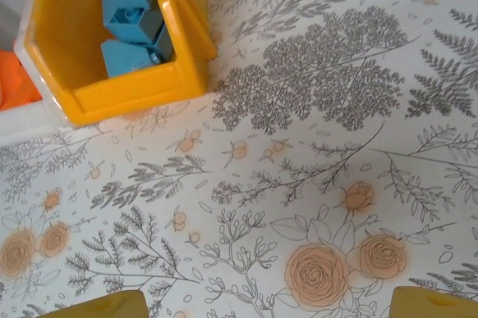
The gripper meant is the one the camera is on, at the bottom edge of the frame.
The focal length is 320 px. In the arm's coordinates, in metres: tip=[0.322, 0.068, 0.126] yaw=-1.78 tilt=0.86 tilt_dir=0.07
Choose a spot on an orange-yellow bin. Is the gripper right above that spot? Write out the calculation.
Orange-yellow bin: pixel (66, 30)
Going straight down, the gripper lands at: (324, 305)
Error right in the picture ≈ -0.178 m
Error up in the picture ≈ 0.208 m
Picture right, in the arm's axes = (cos(yaw), sin(yaw)) = (cos(-1.78), sin(-1.78)) = (-0.208, -0.978)
Picture up, in the arm's axes = (-sin(yaw), cos(yaw)) = (0.978, -0.208)
Move = error right × picture right + error up × picture up = -0.178 × (-0.208, -0.978) + 0.208 × (0.978, -0.208) = (0.240, 0.131) m
New position = tip + move = (0.322, 0.068) + (0.240, 0.131) = (0.562, 0.199) m
Length of the move = √(0.240² + 0.131²) = 0.273 m
Lined up (within 0.02 m)? 0.273 ≥ 0.02, so no
